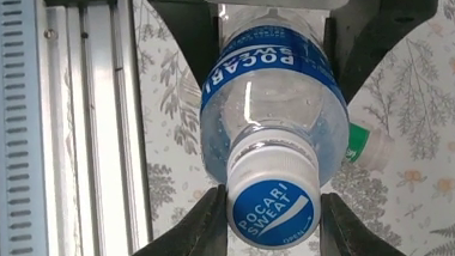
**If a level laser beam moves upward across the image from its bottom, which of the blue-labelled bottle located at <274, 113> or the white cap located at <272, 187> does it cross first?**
the white cap

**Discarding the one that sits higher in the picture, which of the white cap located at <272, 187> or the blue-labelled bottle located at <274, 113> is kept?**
the white cap

